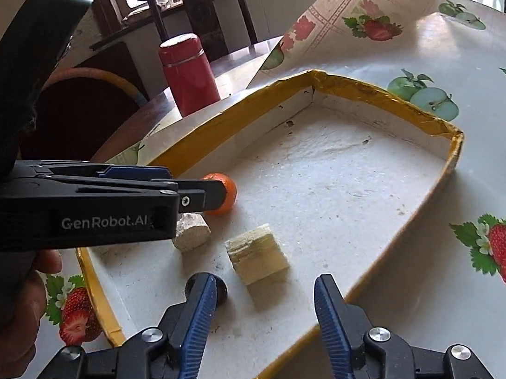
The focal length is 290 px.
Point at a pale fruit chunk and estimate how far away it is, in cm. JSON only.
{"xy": [254, 253], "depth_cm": 17.1}
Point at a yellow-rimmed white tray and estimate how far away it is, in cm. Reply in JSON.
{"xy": [331, 161], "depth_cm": 25.3}
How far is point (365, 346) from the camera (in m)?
0.073
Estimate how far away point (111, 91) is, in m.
1.036
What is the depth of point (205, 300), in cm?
10.0
